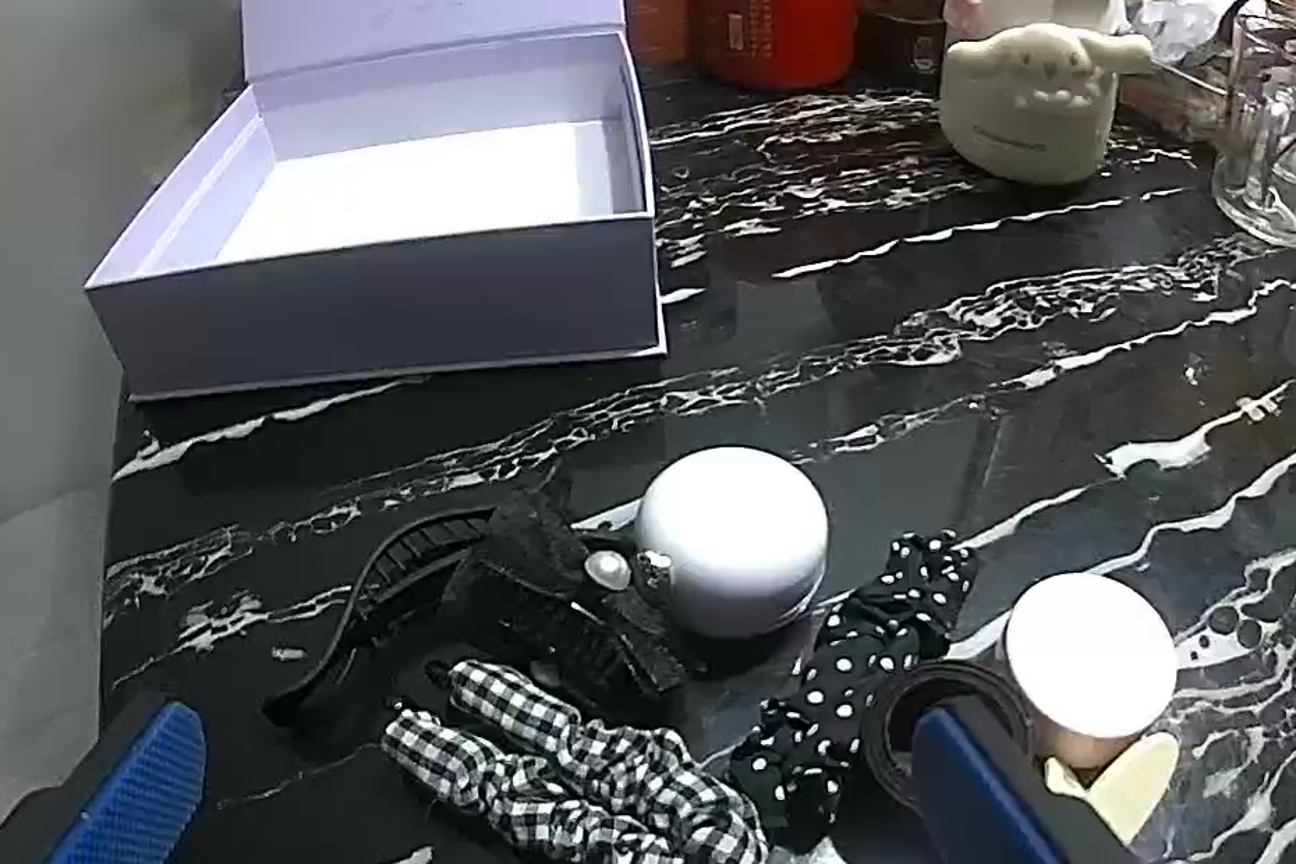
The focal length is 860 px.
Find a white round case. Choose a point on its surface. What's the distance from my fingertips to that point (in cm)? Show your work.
Where the fingertips would meet: at (558, 666), depth ≈ 13.1 cm
White round case: at (735, 555), depth ≈ 20.4 cm
Forward = object depth - fingertip depth = 20.4 - 13.1 = 7.3 cm
Right of the fingertips ≈ 4.3 cm
Down from the fingertips ≈ -0.8 cm
Total distance = √(forward² + right² + down²) = √(7.3² + 4.3² + (-0.8)²) = 8.5 cm
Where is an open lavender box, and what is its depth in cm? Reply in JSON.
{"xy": [436, 204], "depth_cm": 41.7}
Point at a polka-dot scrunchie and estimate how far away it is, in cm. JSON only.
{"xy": [847, 680], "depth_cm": 18.5}
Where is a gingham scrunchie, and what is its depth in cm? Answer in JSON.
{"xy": [588, 797], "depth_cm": 18.0}
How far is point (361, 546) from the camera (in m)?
0.264
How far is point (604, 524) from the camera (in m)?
0.260
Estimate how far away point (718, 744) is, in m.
0.203
